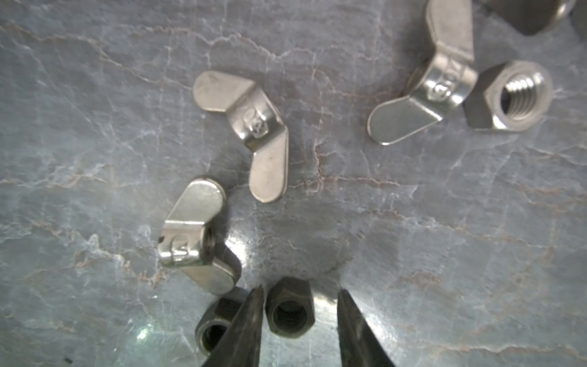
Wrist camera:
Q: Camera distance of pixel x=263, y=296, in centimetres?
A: 9.1
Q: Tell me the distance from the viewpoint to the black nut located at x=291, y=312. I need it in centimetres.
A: 9.6
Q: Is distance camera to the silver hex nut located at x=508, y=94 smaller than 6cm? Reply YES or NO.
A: NO
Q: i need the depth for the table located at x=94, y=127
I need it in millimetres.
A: 88
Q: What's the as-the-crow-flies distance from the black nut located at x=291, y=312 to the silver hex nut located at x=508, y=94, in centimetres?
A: 13.0
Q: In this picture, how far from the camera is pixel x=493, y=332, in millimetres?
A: 106
